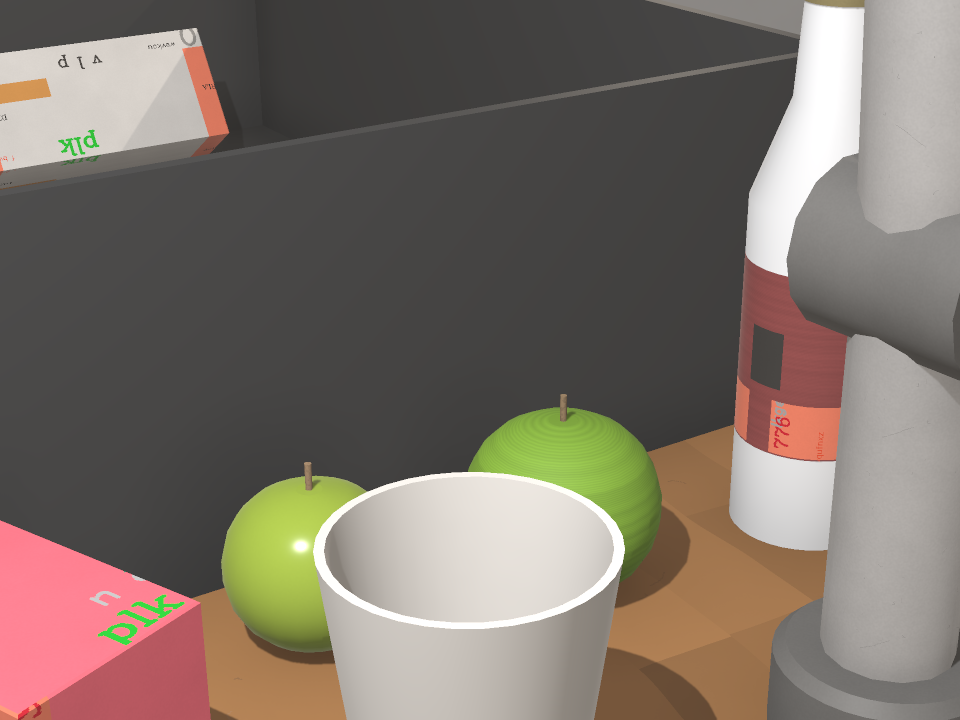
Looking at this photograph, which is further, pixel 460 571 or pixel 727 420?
pixel 727 420

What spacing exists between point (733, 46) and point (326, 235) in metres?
0.268

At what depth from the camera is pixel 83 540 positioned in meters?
0.583

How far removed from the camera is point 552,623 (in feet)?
1.374

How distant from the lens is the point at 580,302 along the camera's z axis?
2.221ft

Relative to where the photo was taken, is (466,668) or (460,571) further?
(460,571)

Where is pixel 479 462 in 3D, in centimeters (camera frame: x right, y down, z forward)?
(0.0, 3.8, 60.0)

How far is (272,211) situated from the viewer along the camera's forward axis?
1.906ft

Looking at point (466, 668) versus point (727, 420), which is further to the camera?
point (727, 420)

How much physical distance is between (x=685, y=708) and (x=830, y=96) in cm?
22.6

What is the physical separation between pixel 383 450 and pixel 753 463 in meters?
0.148

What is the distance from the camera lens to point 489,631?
0.413 m

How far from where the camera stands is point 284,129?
3.948ft

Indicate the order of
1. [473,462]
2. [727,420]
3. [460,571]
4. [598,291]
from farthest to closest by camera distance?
[727,420] → [598,291] → [473,462] → [460,571]

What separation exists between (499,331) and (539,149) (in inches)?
2.98

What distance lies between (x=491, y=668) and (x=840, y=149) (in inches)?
10.48

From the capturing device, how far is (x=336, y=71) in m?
1.114

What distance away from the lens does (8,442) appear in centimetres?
55.4

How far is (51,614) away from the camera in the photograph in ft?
1.517

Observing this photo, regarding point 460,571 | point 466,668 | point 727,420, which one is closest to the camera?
point 466,668

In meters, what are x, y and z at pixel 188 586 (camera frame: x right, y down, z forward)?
(-0.111, 0.086, 0.615)

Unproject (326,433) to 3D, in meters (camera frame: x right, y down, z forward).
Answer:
(-0.060, 0.029, 0.627)

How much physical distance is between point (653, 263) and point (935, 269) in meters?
0.260
